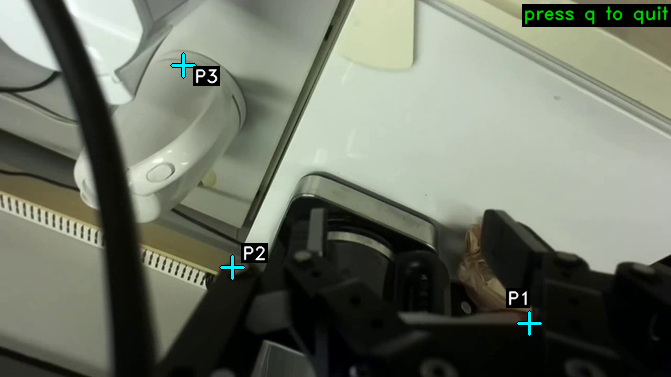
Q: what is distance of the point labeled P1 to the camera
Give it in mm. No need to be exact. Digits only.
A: 101
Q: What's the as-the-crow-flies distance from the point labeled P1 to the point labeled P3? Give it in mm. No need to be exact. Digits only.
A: 591
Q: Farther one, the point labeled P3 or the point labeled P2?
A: point labeled P3
